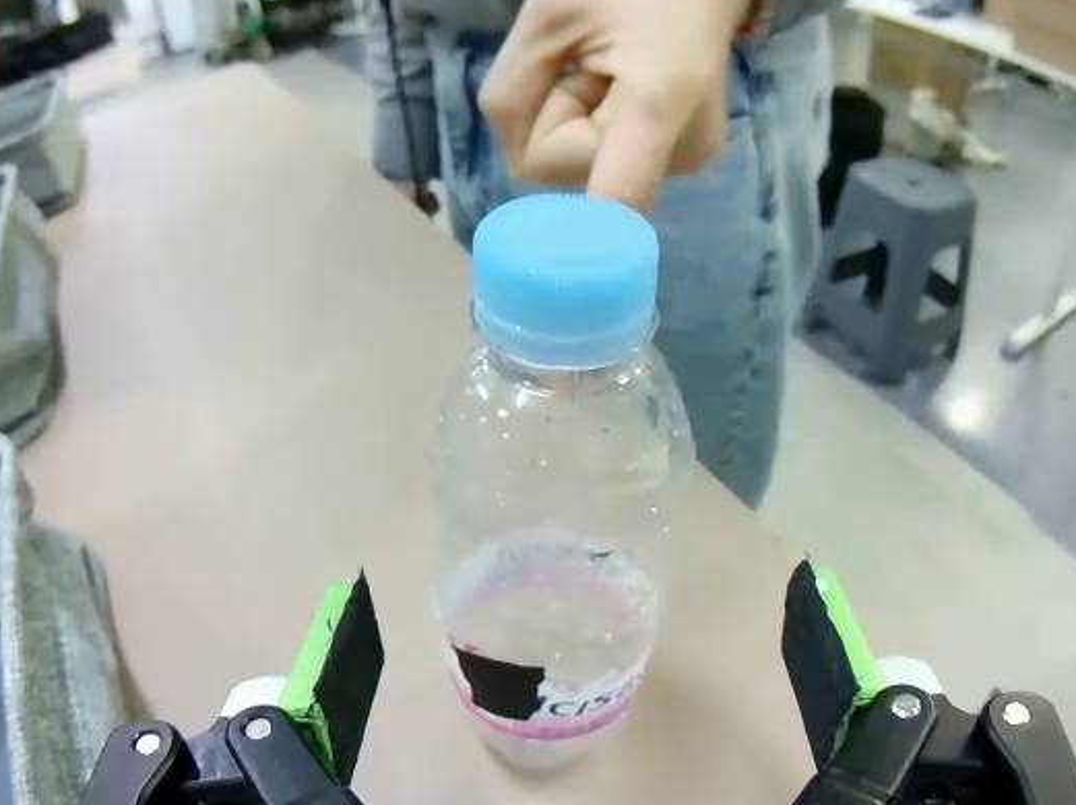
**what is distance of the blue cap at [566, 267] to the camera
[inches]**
4.4 in.

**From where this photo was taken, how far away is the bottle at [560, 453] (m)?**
0.132 m.

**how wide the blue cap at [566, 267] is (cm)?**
2.9 cm.

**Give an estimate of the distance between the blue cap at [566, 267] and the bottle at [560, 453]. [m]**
0.035 m.

